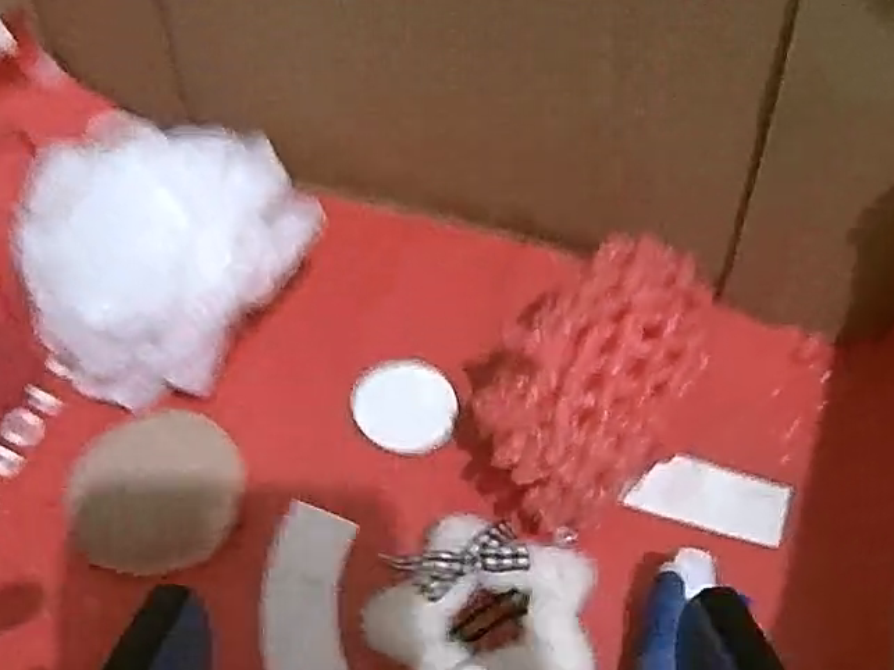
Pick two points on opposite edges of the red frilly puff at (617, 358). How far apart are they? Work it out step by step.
Actual size: about 7.6 cm
Opposite edges: (494, 476), (703, 278)
Size in the image = sqrt((703 - 494)^2 + (476 - 278)^2) = 288 px
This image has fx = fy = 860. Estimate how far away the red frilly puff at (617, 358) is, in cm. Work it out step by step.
Depth = focal length * actual size / size in the image = 860 * 7.6 / 288 = 22.7 cm
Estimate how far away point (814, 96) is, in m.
0.21
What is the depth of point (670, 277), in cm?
21.7
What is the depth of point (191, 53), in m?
0.29
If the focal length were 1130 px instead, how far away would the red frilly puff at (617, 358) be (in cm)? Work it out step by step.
Depth = focal length * actual size / size in the image = 1130 * 7.6 / 288 = 29.8 cm
